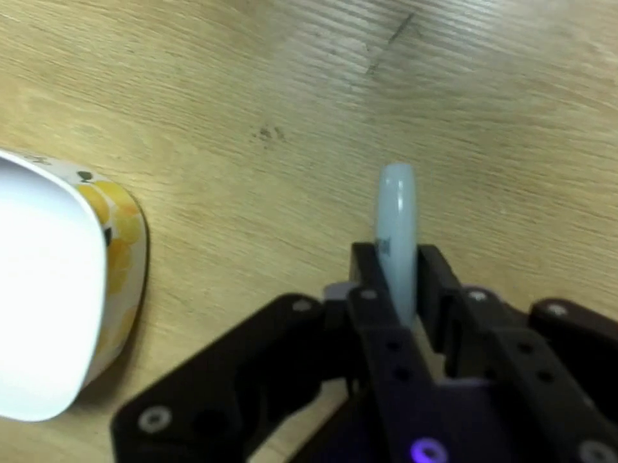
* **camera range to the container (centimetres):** 30
